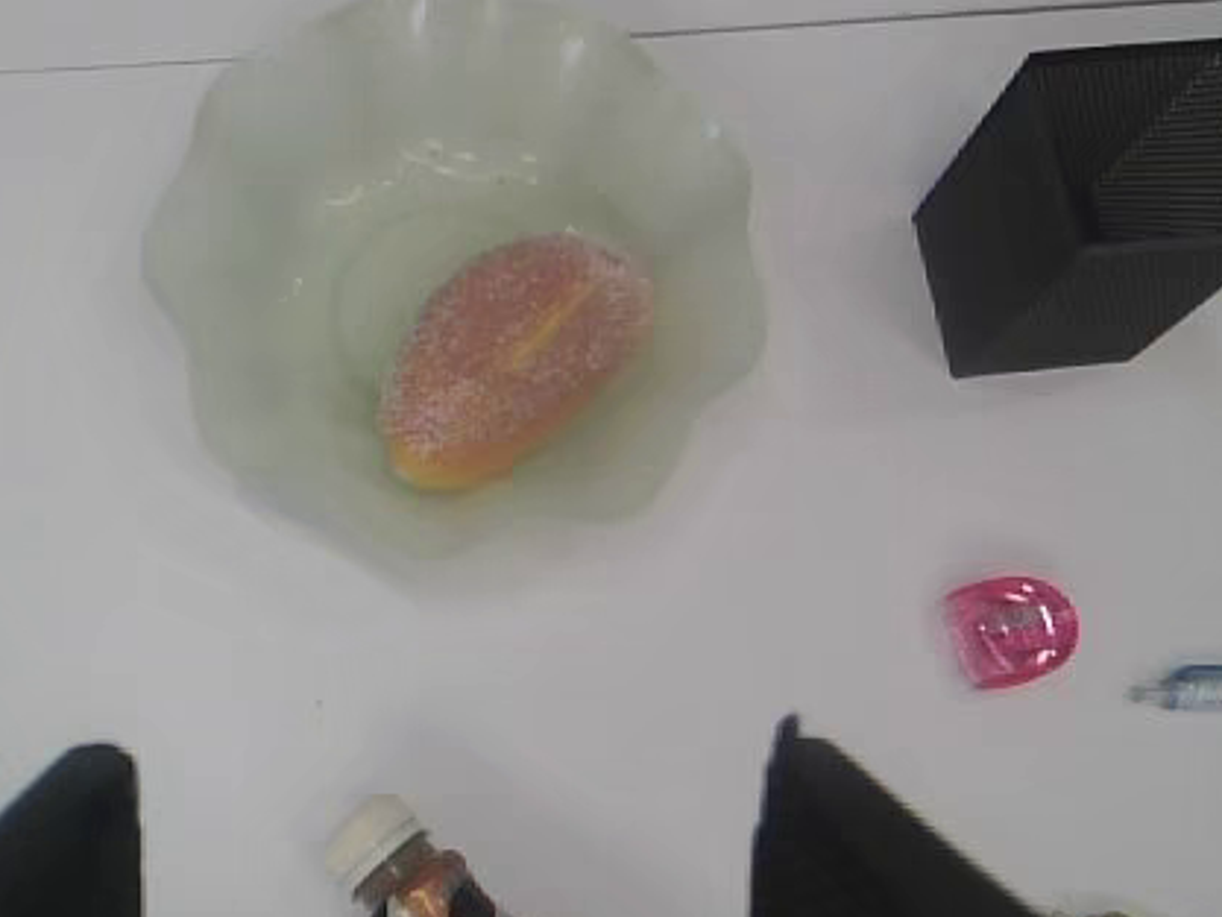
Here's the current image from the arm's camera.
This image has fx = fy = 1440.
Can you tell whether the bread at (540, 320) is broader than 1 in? yes
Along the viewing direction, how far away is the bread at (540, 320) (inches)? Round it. 19 in
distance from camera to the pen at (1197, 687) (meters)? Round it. 0.51 m
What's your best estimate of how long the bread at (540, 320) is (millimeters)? 108 mm
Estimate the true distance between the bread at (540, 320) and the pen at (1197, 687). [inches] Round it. 10 in
